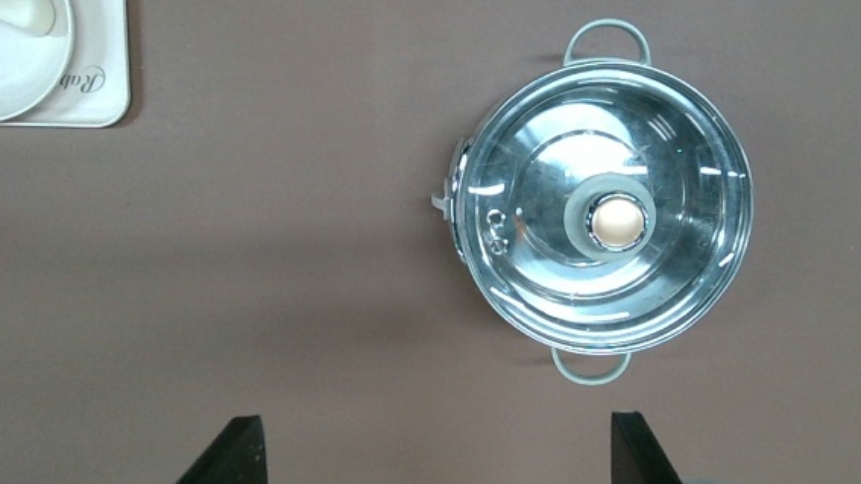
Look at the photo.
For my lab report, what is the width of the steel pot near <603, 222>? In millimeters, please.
About 242 millimeters.
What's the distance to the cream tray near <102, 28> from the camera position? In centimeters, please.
About 59.0 centimeters.
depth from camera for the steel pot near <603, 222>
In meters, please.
About 0.423 meters.
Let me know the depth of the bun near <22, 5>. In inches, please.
About 22.8 inches.
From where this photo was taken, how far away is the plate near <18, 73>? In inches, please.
About 23.5 inches.
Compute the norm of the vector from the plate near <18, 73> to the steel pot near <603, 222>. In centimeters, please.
About 60.7 centimeters.
